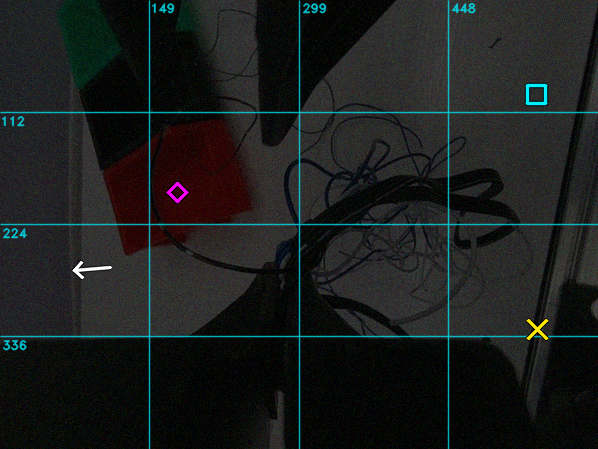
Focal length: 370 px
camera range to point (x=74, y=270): 68.2 cm.
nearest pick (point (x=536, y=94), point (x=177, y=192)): Point (x=536, y=94).
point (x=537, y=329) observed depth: 33.4 cm.
